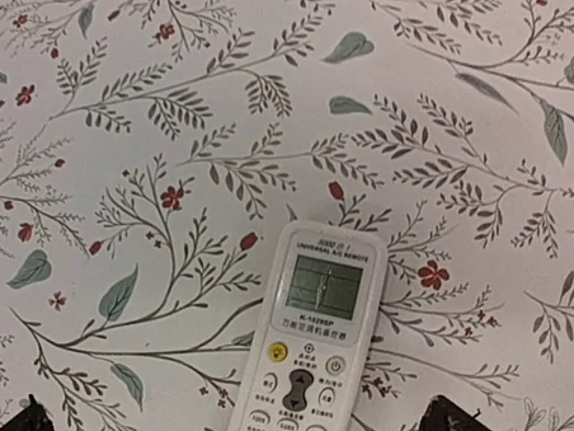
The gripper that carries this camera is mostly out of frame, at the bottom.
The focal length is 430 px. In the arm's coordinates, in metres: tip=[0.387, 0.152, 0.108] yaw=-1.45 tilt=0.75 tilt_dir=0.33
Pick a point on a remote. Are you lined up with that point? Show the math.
Remote: pixel (300, 388)
Going straight down, the gripper lands at: (273, 387)
Error right in the image ≈ 0.011 m
Error up in the image ≈ 0.000 m
Image right, in the arm's axes = (cos(yaw), sin(yaw)) = (cos(-1.45), sin(-1.45)) = (0.121, -0.993)
Image up, in the arm's axes = (-sin(yaw), cos(yaw)) = (0.993, 0.121)
Move = error right × image right + error up × image up = 0.011 × (0.121, -0.993) + 0.000 × (0.993, 0.121) = (0.001, -0.011) m
New position = tip + move = (0.387, 0.152) + (0.001, -0.011) = (0.388, 0.141) m
Length of the move = √(0.001² + (-0.011)²) = 0.011 m
Lined up (within 0.02 m)? 0.011 < 0.02, so yes
